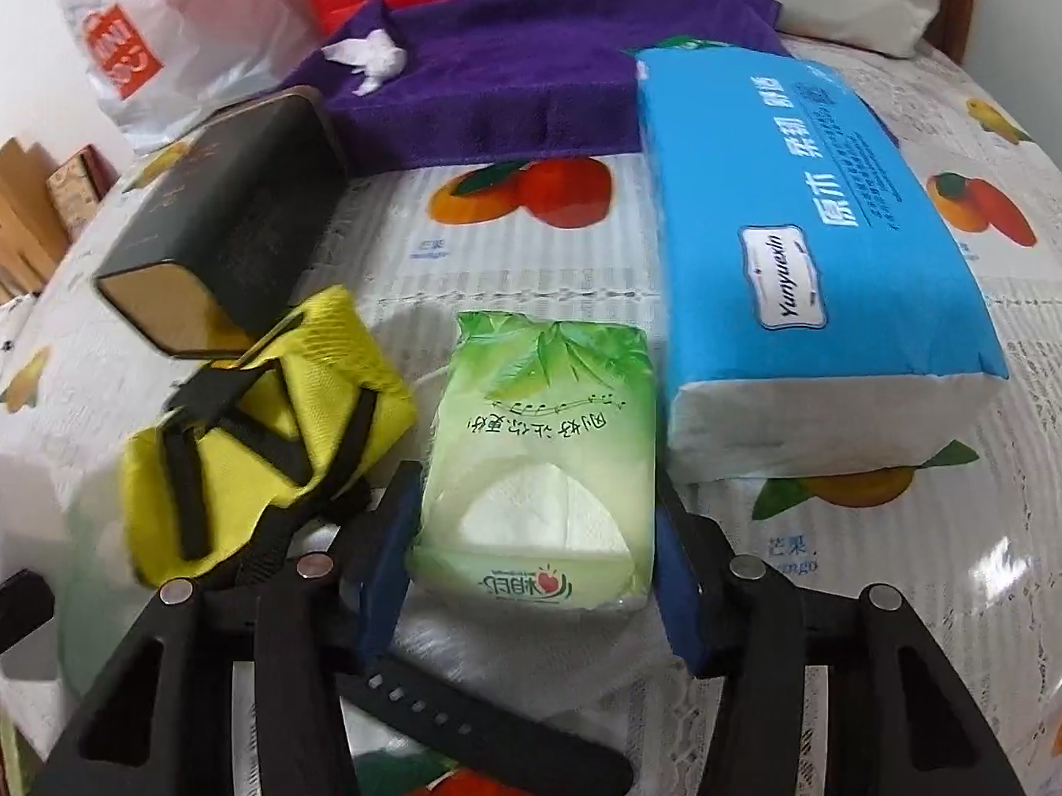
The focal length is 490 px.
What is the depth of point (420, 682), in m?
0.096
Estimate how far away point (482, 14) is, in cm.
33.0
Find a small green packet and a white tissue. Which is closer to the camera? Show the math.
Small green packet: pixel (536, 505), depth ≈ 9.6 cm
White tissue: pixel (374, 57), depth ≈ 30.5 cm
Depths: 9.6 < 30.5
Closer to the camera: small green packet
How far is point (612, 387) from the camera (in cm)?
11.4
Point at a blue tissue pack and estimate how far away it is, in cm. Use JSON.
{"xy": [834, 342], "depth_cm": 8.3}
